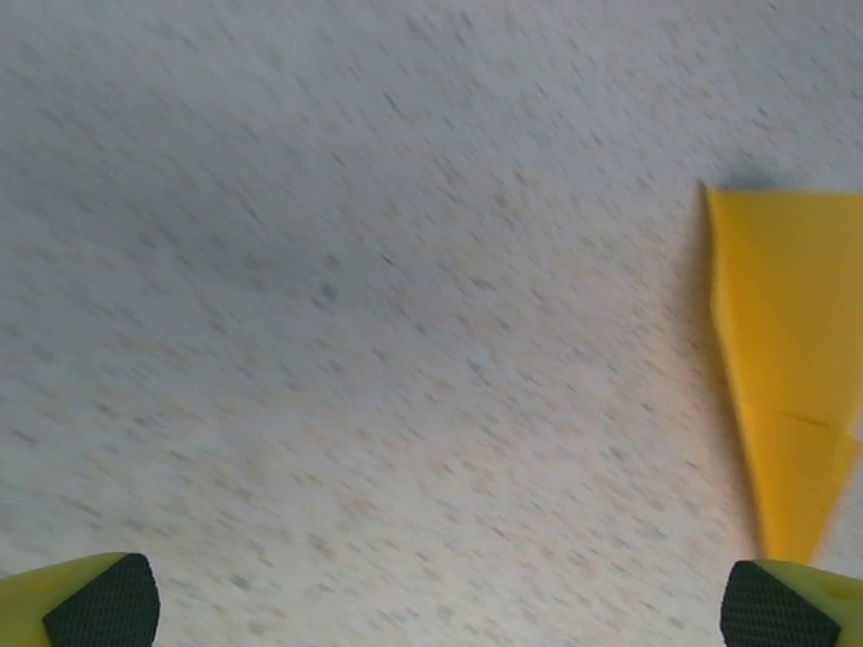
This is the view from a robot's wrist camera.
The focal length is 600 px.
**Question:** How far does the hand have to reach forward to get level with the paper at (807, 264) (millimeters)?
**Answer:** 186 mm

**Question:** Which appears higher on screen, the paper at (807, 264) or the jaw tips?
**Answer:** The paper at (807, 264)

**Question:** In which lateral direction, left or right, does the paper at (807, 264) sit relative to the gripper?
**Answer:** Right

